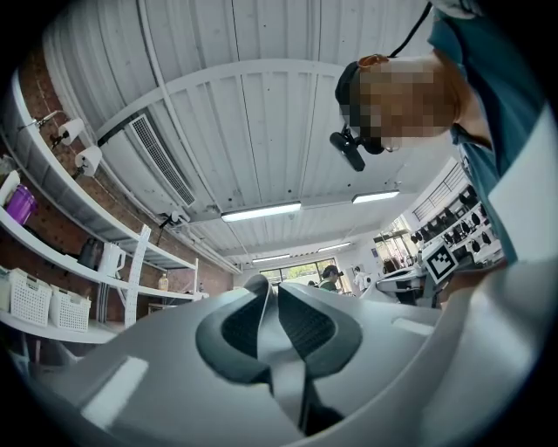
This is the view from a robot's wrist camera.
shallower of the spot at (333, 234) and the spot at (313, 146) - The spot at (313, 146)
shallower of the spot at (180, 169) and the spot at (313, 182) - The spot at (180, 169)
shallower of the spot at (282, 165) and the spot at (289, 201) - The spot at (282, 165)
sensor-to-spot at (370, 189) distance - 8.1 feet
